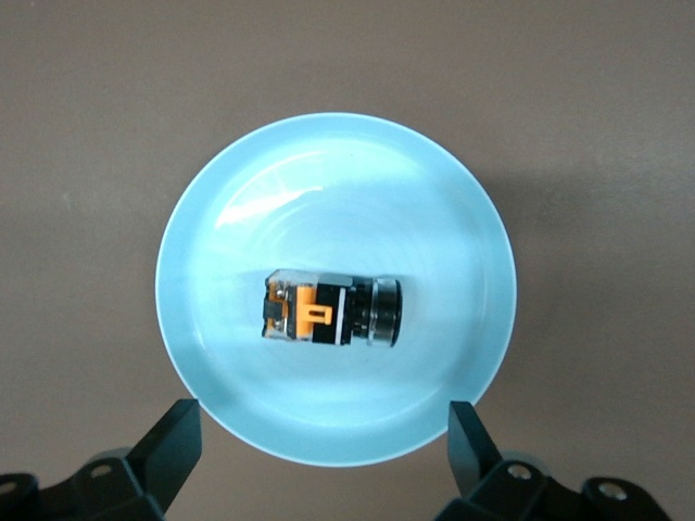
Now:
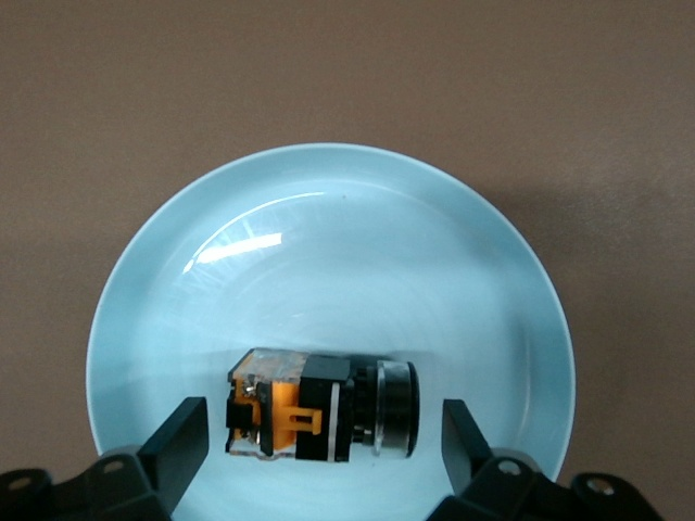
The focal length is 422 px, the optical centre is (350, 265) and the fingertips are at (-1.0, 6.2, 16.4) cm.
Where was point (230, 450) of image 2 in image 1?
[265, 336]
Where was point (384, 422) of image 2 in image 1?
[376, 320]
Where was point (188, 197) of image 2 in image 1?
[233, 151]
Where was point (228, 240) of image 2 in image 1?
[262, 185]
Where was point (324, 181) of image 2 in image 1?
[336, 142]
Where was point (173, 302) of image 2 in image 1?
[218, 232]
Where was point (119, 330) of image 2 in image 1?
[179, 253]
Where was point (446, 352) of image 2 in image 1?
[425, 277]
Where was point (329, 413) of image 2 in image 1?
[337, 309]
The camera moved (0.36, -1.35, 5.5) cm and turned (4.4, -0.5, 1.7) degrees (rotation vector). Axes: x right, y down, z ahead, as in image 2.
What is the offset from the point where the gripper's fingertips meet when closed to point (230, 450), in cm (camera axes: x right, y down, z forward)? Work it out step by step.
Same point in image 1: (265, 336)
Lens distortion: small
With the camera's turn undone = (265, 336) rotated by (-4.4, 0.5, -1.7) degrees = (270, 372)
Parallax in y = 372 - 450 = -78 px
Pixels from centre = 372 - 265 = 107 px
Depth = (focal length * move down - pixels from centre * move ahead) / parallax = (422 * (-1.35) - 107 * 5.5) / (-78) = (-569.7 - 588.5) / (-78) = -1158.2 / (-78) = 14.8 cm
Right of the camera = (x - centre x) * depth / focal length = (230 - 350) * 14.8 / 422 = -4.2 cm
Down from the camera = (y - centre y) * depth / focal length = (450 - 265) * 14.8 / 422 = 6.5 cm
From the fingertips = (right, down, depth) - fingertips = (-4.2, 6.5, 14.8) - (-1.0, 6.2, 16.4) = (-3.2, 0.3, -1.6) cm
Is that point where the fingertips would close? maybe
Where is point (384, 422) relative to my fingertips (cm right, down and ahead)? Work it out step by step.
Same point in image 1: (376, 320)
Lens distortion: small
With the camera's turn undone = (376, 320) rotated by (-4.4, 0.5, -1.7) degrees = (382, 353)
Parallax in y = 353 - 422 = -69 px
Pixels from centre = 353 - 265 = 88 px
Depth = (focal length * move down - pixels from centre * move ahead) / parallax = (422 * (-1.35) - 88 * 5.5) / (-69) = (-569.7 - 484) / (-69) = -1053.7 / (-69) = 15.3 cm
Right of the camera = (x - centre x) * depth / focal length = (384 - 350) * 15.3 / 422 = 1.2 cm
Down from the camera = (y - centre y) * depth / focal length = (422 - 265) * 15.3 / 422 = 5.7 cm
From the fingertips = (right, down, depth) - fingertips = (1.2, 5.7, 15.3) - (-1.0, 6.2, 16.4) = (2.2, -0.5, -1.1) cm
Is that point where the fingertips would close? maybe
